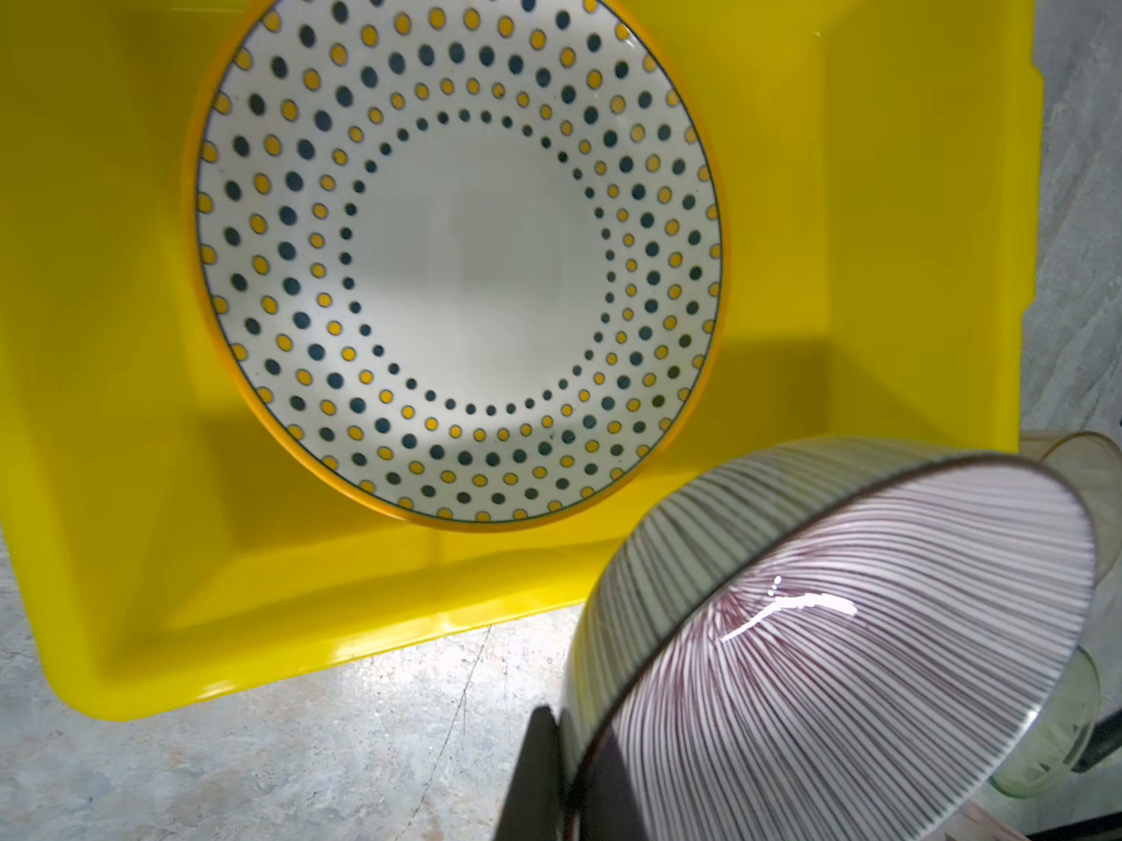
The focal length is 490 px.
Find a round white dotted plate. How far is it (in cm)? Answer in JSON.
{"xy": [462, 223], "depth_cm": 21.2}
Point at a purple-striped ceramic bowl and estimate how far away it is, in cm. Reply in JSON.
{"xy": [836, 615], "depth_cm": 13.4}
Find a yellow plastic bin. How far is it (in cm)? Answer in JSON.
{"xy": [209, 578], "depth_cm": 20.3}
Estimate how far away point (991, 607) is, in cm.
11.1
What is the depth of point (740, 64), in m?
0.259
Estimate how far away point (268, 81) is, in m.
0.167
